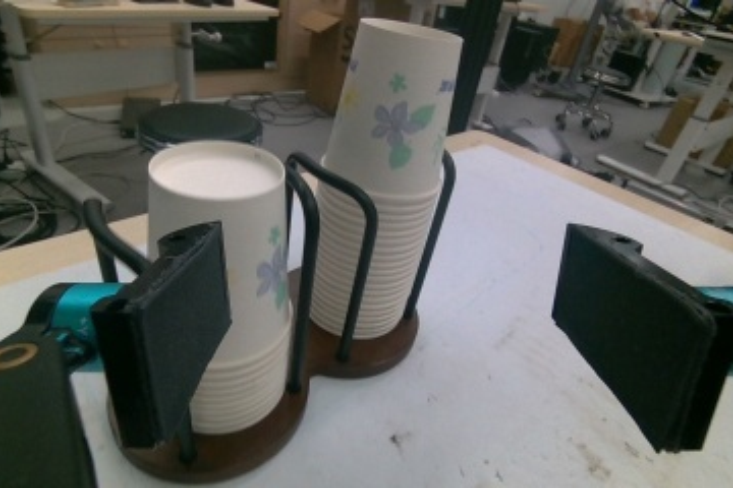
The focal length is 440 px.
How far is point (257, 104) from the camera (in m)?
2.62
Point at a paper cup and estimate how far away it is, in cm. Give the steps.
Position in the image: (385, 141)
Edges: (340, 98), (448, 117)
Size in the image = √((448 - 340)² + (117 - 98)²) = 110 px
Real size ≈ 5.6 cm
Depth = focal length · real size / size in the image = 440 · 5.6 / 110 = 22.4 cm
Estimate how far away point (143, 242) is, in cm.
37.3
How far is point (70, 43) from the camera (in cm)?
148.5
